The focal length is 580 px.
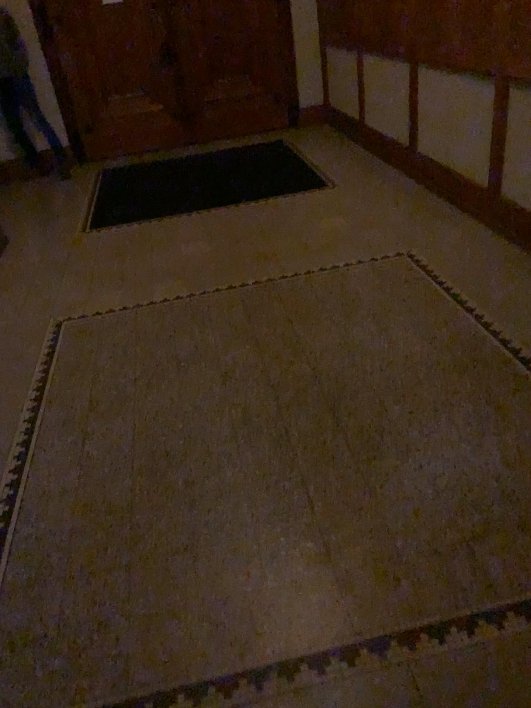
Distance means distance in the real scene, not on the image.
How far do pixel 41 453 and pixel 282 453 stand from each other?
0.98 meters

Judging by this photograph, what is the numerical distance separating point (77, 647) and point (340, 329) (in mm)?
1790

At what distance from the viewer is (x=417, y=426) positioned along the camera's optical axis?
7.18ft

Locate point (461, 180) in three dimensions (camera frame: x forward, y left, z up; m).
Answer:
(3.92, -1.33, 1.12)

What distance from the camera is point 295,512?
1.91 meters

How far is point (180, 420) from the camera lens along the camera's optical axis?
7.88 ft

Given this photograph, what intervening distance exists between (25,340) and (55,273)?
35.8 inches

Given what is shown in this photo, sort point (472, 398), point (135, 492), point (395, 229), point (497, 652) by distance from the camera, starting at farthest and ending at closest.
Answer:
point (395, 229), point (472, 398), point (135, 492), point (497, 652)

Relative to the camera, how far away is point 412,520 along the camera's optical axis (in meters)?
1.82

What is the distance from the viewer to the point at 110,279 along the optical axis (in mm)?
3771

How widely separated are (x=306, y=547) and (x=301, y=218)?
295 centimetres

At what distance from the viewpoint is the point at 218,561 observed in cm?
178

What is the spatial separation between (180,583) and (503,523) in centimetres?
99

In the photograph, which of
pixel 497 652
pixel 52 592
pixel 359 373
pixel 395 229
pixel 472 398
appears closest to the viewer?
pixel 497 652

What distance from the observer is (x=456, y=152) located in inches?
155

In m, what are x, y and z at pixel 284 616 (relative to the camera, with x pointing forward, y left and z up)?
(1.59, -0.06, -0.74)

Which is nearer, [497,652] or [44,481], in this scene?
[497,652]

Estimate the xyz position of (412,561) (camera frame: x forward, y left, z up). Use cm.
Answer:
(170, -43, -62)

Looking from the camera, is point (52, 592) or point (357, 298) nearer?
point (52, 592)

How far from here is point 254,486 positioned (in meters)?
2.03

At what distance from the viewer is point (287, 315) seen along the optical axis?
3049 millimetres

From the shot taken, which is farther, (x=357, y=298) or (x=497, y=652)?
(x=357, y=298)

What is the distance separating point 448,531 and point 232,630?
0.70 meters
